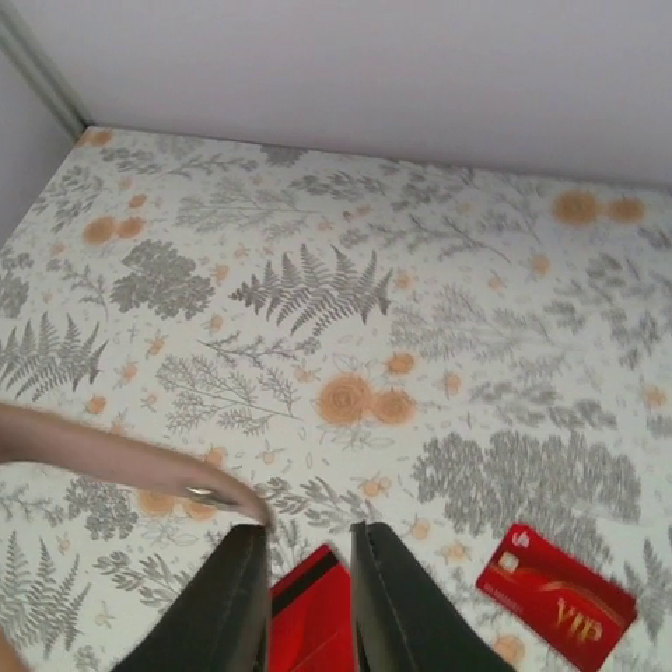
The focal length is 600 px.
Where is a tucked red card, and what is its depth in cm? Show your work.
Location: (573, 608)
Endpoints: (532, 628), (580, 563)
Size in pixels = √((580 − 532)² + (628 − 563)²) = 81 px
Physical size ≈ 5.3 cm
Distance from the camera = focal length × physical size / size in pixels = 600 × 5.3 / 81 = 39.3 cm
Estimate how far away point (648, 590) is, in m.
0.38
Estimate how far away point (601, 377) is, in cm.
45.1
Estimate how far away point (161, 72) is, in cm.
65.5
